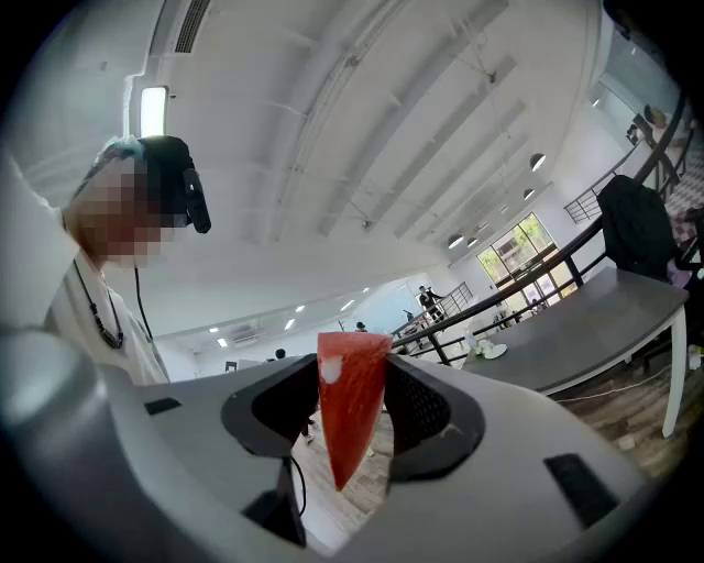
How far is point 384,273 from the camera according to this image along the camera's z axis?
4058mm

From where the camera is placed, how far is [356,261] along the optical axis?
371.2cm

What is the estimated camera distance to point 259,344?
6062 millimetres

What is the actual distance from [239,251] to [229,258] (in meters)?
0.207

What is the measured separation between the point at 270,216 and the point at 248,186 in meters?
0.559

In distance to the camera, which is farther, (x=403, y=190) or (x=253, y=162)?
(x=403, y=190)

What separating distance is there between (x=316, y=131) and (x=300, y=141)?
19.9 cm

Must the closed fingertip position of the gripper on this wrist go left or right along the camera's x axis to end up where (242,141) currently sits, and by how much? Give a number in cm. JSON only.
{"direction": "left", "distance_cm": 114.7}

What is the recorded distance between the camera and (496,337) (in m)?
0.941

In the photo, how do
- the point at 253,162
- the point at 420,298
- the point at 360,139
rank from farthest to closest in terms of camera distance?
the point at 420,298
the point at 360,139
the point at 253,162

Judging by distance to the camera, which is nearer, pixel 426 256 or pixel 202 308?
pixel 202 308

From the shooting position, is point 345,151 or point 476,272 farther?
point 476,272

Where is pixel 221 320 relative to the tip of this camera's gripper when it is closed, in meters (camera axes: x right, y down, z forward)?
(-1.738, 0.517, 1.769)

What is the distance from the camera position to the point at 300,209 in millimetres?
2553

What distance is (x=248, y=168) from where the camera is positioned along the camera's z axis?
1550 mm

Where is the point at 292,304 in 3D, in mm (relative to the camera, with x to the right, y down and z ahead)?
(-948, 412, 2543)

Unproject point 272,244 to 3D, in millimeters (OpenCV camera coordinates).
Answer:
(-1398, -585, 2743)

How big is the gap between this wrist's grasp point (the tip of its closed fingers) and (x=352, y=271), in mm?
3427

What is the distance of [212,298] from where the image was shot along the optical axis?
1.909 metres

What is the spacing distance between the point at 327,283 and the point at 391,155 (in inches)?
100.18

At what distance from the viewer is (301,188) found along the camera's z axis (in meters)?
2.211

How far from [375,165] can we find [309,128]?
1.422m

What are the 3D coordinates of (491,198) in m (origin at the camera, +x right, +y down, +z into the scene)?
(4.813, -2.757, 4.484)

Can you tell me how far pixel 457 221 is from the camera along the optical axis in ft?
16.949

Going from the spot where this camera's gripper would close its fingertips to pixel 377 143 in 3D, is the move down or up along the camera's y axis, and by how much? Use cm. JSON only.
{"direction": "up", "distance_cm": 201.5}

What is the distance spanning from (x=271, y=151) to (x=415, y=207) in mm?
3743

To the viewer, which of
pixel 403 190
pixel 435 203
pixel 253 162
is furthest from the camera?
pixel 435 203
